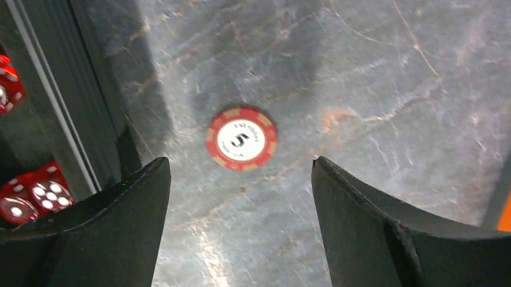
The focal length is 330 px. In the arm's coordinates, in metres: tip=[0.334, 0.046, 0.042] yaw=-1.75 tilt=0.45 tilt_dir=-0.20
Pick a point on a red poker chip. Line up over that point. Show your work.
Red poker chip: pixel (242, 131)
Where the gripper would land: (240, 130)
Error right in the picture ~ 0.001 m
Error up in the picture ~ 0.000 m
Picture right, in the arm's axes = (cos(yaw), sin(yaw)) = (cos(-1.75), sin(-1.75)) = (-0.178, -0.984)
Picture up, in the arm's axes = (-sin(yaw), cos(yaw)) = (0.984, -0.178)
Move = error right * picture right + error up * picture up = 0.001 * (-0.178, -0.984) + 0.000 * (0.984, -0.178) = (0.000, -0.001) m
Goal = tip + move = (0.334, 0.046) + (0.000, -0.001) = (0.334, 0.045) m
Distance to move = sqrt(0.000**2 + (-0.001)**2) = 0.001 m
Lined up before moving (within 0.02 m)? 0.001 < 0.02, so yes
